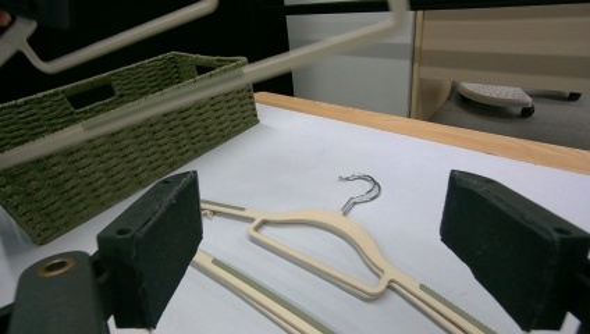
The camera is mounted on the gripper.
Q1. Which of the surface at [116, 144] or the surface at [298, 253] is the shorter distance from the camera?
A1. the surface at [298, 253]

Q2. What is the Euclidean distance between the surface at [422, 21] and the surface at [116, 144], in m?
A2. 1.367 metres

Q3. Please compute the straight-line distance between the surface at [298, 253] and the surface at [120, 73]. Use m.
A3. 0.539 metres

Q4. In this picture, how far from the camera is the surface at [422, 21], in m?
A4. 1.325 metres

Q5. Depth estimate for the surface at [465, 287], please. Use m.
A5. 0.247 metres

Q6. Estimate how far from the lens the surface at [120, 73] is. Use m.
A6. 0.601 metres

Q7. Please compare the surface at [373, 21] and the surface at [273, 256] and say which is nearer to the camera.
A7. the surface at [273, 256]

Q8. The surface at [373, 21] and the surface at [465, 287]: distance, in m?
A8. 1.430 metres

